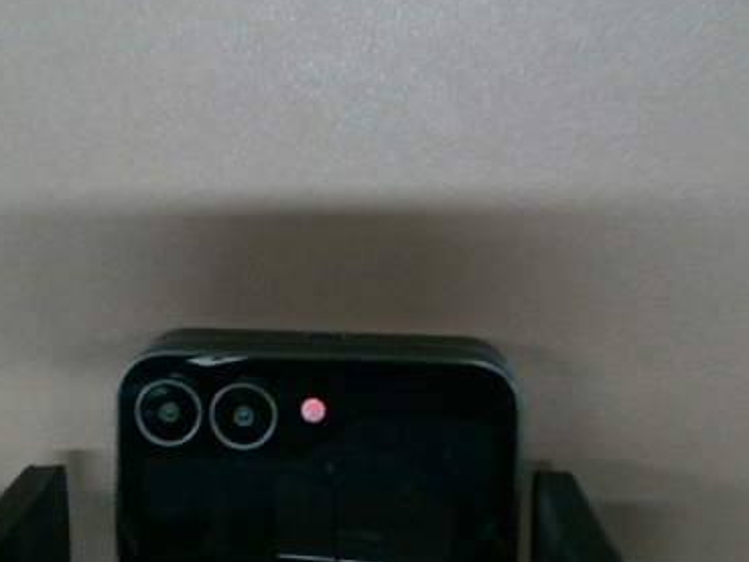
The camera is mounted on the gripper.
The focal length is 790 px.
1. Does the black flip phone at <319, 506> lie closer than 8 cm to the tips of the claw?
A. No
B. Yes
B. Yes
